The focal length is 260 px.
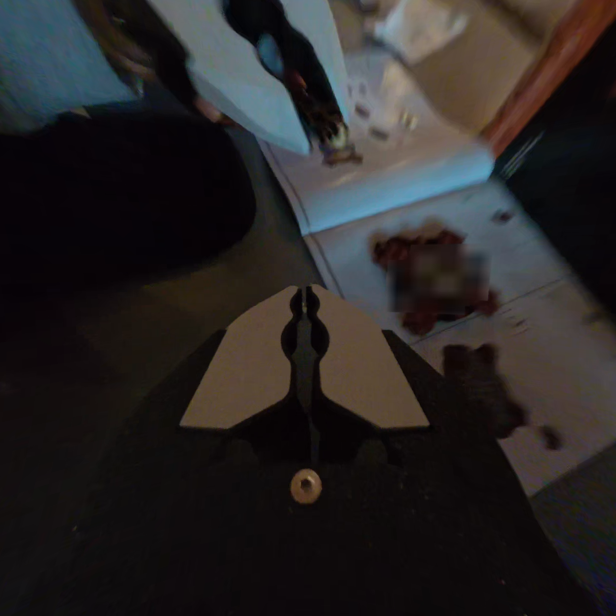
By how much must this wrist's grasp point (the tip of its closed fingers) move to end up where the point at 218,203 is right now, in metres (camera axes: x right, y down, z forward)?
(-0.062, -0.063, 0.039)

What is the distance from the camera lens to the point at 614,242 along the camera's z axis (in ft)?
0.54

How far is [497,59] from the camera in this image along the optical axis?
0.29 m

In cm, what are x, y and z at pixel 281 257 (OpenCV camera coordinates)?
(-1.9, -3.6, 18.3)

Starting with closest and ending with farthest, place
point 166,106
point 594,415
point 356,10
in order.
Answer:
point 594,415 < point 166,106 < point 356,10

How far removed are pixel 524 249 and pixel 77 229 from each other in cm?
31.5

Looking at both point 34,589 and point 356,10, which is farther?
point 356,10

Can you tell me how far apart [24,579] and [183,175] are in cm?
23.1

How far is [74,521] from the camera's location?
0.408 feet

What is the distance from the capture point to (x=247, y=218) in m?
0.19

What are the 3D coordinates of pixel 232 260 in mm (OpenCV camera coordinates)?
(-52, -33, 180)

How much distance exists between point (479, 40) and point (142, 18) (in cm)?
38.8

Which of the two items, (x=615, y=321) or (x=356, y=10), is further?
(x=356, y=10)

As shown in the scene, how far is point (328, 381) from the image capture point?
7.5 cm

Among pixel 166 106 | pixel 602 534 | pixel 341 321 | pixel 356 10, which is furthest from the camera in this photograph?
pixel 356 10

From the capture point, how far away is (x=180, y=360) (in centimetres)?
15.4

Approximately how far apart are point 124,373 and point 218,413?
0.387ft

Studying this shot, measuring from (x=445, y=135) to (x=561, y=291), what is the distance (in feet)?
0.53

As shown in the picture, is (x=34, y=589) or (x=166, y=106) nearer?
(x=34, y=589)

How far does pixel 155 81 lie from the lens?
23.7 centimetres

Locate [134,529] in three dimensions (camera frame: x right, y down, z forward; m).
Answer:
(-0.029, 0.038, 0.044)

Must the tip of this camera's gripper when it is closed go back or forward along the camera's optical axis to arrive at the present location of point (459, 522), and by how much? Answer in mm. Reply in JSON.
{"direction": "back", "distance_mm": 98}

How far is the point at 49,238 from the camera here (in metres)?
0.16

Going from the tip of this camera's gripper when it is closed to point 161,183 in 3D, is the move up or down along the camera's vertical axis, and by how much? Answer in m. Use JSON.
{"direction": "up", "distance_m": 0.077}

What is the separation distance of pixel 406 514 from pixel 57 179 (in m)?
0.26

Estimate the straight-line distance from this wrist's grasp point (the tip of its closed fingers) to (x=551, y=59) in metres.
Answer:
0.21

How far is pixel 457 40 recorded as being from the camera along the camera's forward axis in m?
0.30
